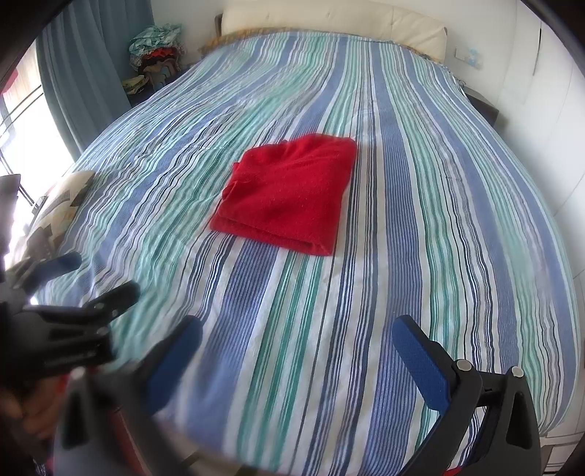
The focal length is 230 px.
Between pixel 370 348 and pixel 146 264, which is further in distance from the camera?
pixel 146 264

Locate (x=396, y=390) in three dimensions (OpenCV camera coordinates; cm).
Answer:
(11.4, 15.7, 20.2)

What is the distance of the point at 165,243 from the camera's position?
319 millimetres

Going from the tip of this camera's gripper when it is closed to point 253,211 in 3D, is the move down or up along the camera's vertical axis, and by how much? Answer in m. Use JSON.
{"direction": "up", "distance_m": 0.092}

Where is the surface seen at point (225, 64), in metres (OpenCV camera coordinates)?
(-0.417, -1.114, 0.956)

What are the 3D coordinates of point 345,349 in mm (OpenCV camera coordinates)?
(56, 108, 232)

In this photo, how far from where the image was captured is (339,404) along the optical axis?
0.197m

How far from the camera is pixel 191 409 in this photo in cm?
19.0

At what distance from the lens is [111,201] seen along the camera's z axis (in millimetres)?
397

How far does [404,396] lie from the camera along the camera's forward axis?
0.195 metres

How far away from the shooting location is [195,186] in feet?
1.263

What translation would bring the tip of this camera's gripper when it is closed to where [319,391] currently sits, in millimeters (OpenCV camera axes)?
(24, 110, 77)

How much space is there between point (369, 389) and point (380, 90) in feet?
3.144

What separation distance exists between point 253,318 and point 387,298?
164mm

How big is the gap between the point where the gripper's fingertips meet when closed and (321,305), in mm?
136

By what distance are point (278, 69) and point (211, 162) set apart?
888 mm

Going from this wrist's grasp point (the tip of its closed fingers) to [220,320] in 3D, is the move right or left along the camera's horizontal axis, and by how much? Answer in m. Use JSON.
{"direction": "left", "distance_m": 0.091}

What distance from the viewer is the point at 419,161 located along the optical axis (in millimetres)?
396

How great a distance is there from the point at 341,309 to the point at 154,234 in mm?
318

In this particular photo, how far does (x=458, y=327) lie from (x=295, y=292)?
0.231 meters

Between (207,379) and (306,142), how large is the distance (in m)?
0.408

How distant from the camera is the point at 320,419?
18.8 cm

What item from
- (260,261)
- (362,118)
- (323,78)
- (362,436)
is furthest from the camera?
(323,78)

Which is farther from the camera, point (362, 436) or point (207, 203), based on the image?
point (207, 203)

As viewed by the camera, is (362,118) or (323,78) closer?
(362,118)

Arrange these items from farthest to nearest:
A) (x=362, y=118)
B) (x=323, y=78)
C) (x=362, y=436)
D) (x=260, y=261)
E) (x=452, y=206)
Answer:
1. (x=323, y=78)
2. (x=362, y=118)
3. (x=452, y=206)
4. (x=260, y=261)
5. (x=362, y=436)

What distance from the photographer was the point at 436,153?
16.36 inches
